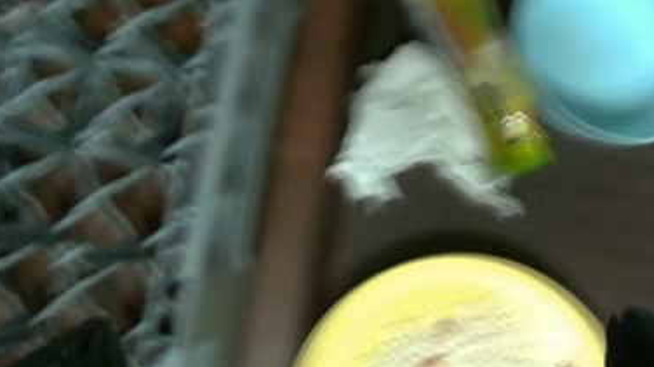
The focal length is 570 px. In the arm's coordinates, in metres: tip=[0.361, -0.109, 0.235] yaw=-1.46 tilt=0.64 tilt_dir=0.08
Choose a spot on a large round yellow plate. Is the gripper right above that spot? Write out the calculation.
Large round yellow plate: pixel (432, 286)
Spot straight below the gripper: (346, 276)
Gap right in the image ≈ 0.050 m
Gap up in the image ≈ -0.005 m
Image right, in the arm's axes = (cos(yaw), sin(yaw)) = (cos(-1.46), sin(-1.46)) = (0.111, -0.994)
Image up, in the arm's axes = (-sin(yaw), cos(yaw)) = (0.994, 0.111)
Move = gap right × image right + gap up × image up = 0.050 × (0.111, -0.994) + (-0.005) × (0.994, 0.111) = (0.001, -0.050) m
Goal = tip + move = (0.361, -0.109) + (0.001, -0.050) = (0.362, -0.159) m
Distance to move = √(0.001² + (-0.050)²) = 0.050 m
Lined up (within 0.02 m)? 0.050 ≥ 0.02, so no
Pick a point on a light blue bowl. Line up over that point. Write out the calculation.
Light blue bowl: pixel (625, 13)
Spot straight below the gripper: (346, 276)
Gap right in the image ≈ 0.173 m
Gap up in the image ≈ 0.163 m
Image right, in the arm's axes = (cos(yaw), sin(yaw)) = (cos(-1.46), sin(-1.46)) = (0.111, -0.994)
Image up, in the arm's axes = (-sin(yaw), cos(yaw)) = (0.994, 0.111)
Move = gap right × image right + gap up × image up = 0.173 × (0.111, -0.994) + 0.163 × (0.994, 0.111) = (0.181, -0.154) m
Goal = tip + move = (0.361, -0.109) + (0.181, -0.154) = (0.542, -0.263) m
Distance to move = √(0.181² + (-0.154)²) = 0.238 m
Lined up before the move (within 0.02 m)? 0.238 ≥ 0.02, so no
